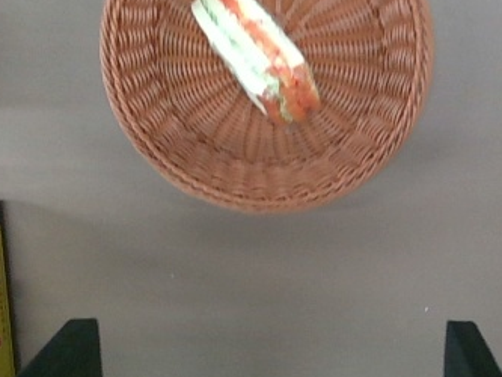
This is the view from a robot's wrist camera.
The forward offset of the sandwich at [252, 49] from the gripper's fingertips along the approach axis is 12.5 in.
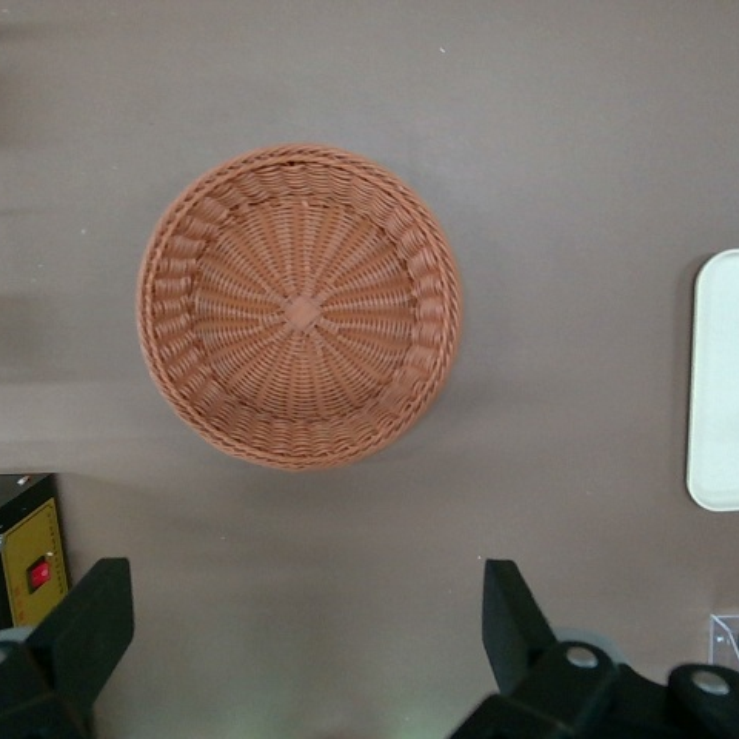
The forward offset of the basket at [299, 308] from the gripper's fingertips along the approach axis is 16.9 in.
